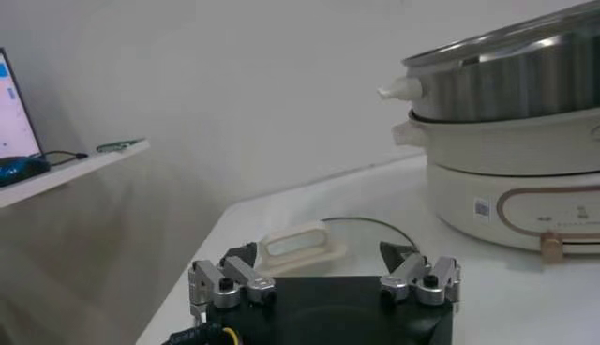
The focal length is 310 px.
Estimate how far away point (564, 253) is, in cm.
28.8
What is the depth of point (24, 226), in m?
0.841
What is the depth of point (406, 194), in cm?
53.6
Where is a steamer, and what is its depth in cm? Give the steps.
Location: (516, 85)
Endpoints: (486, 34), (507, 119)
Apparent size = √((507 − 486)² + (119 − 34)²) = 88 px
Actual size ≈ 7.7 cm
Depth = focal length × actual size / apparent size = 310 × 7.7 / 88 = 27.1 cm
